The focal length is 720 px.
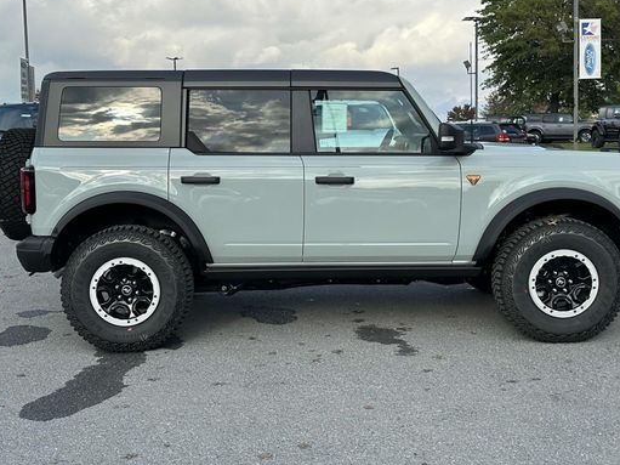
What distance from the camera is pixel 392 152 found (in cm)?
485

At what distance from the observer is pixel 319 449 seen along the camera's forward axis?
11.0 feet

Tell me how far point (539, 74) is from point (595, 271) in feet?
136

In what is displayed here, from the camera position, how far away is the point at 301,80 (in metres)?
4.87

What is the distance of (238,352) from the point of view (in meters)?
4.84

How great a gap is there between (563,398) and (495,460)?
89cm

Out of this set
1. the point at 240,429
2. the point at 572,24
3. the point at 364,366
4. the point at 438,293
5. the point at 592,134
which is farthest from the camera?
the point at 572,24

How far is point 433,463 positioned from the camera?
10.5 feet

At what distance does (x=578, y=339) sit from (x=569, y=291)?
323 millimetres

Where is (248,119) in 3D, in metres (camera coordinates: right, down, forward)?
(-0.42, -0.76, 4.86)

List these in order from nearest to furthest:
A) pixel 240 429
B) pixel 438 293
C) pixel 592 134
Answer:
pixel 240 429, pixel 438 293, pixel 592 134

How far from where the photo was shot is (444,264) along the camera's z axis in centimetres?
493

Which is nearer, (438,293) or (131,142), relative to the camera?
(131,142)

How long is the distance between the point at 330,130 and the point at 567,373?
2142 millimetres

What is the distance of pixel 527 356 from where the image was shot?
465cm

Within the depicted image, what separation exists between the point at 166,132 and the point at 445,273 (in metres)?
2.11

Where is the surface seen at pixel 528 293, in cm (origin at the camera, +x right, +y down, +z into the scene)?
(146, 40, 482)

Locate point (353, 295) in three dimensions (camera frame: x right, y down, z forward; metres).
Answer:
(0.38, 0.55, 6.35)

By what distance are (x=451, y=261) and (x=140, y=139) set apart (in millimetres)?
2256

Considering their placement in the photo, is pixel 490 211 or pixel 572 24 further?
pixel 572 24

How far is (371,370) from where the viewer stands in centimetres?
442

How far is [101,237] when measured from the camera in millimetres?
4784

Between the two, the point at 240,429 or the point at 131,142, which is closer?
the point at 240,429
